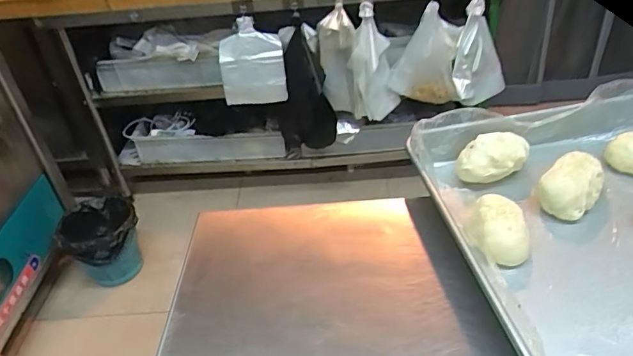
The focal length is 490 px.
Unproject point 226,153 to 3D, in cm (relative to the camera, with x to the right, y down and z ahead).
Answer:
(-35.7, -9.7, 195.2)

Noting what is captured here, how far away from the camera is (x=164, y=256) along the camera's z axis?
1.802m

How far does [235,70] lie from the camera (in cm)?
163.4

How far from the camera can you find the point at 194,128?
1.917 m

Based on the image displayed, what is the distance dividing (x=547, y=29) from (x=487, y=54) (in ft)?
1.310

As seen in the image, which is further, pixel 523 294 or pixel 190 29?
pixel 190 29

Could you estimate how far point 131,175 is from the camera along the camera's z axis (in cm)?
206.7

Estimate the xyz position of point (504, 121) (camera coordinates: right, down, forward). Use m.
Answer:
(0.237, -0.071, 0.625)

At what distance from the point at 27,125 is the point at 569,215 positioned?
1.600 metres

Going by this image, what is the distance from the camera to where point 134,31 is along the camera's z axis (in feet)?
5.853

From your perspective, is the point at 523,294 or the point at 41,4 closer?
the point at 523,294

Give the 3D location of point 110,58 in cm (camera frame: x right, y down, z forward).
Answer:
(-73.0, -42.2, 175.2)

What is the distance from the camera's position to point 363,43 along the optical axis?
1.484 metres

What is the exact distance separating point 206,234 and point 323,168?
139.2 cm

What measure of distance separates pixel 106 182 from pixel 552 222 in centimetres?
195.0

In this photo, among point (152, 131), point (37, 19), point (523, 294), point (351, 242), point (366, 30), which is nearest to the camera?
point (523, 294)

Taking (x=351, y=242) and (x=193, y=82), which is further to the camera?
(x=193, y=82)

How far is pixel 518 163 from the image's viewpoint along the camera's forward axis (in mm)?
594

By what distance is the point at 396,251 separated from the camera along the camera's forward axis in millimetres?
534

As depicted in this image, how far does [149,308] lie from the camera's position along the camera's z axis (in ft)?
5.332

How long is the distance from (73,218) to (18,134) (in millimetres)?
329

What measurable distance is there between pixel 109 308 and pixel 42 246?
302mm

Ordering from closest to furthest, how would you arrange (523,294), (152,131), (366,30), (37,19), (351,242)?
(523,294) < (351,242) < (366,30) < (37,19) < (152,131)
